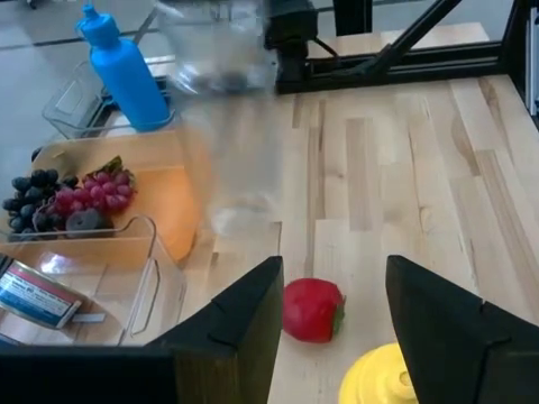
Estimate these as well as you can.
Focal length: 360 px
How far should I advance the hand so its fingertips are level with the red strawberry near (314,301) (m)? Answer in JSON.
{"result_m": 0.199}
